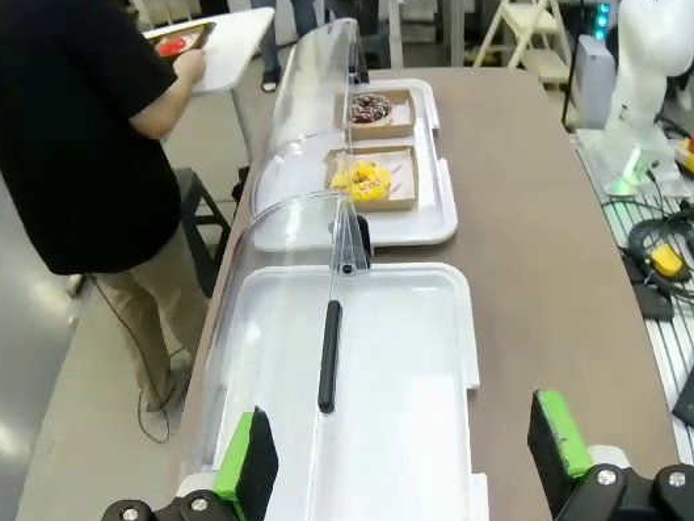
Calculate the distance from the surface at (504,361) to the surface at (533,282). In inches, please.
Around 5.2 inches.
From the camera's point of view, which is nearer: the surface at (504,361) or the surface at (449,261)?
Should be the surface at (504,361).
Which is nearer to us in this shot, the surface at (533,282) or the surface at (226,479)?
It looks like the surface at (226,479) is nearer.
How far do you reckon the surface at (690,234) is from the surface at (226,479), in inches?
approx 40.2 inches
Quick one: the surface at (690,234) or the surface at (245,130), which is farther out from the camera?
That would be the surface at (245,130).
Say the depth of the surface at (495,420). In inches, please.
19.6 inches, roughly.
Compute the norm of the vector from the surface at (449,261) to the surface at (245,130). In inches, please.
Straight line: 41.5 inches.
